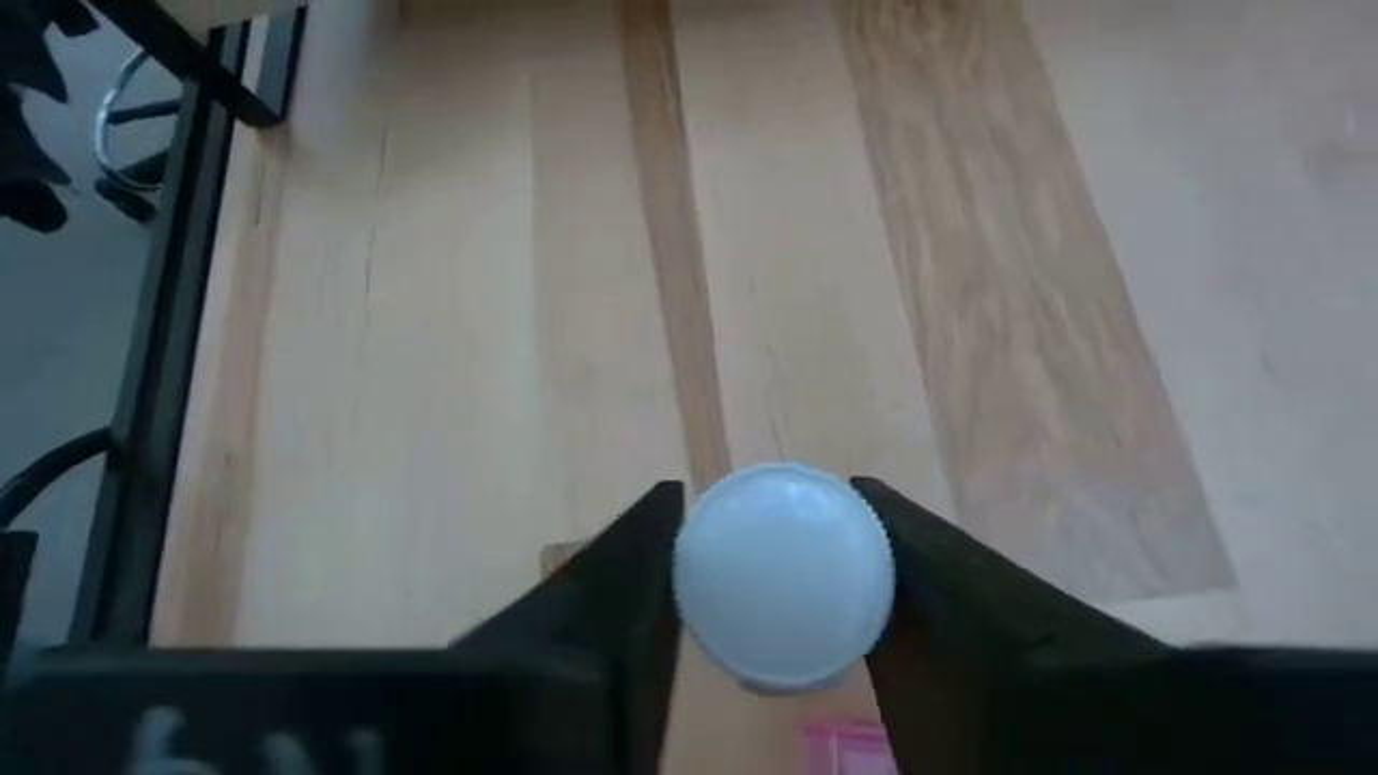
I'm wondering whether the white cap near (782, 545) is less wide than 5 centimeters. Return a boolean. True
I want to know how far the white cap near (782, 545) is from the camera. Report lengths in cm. 7.9 centimeters
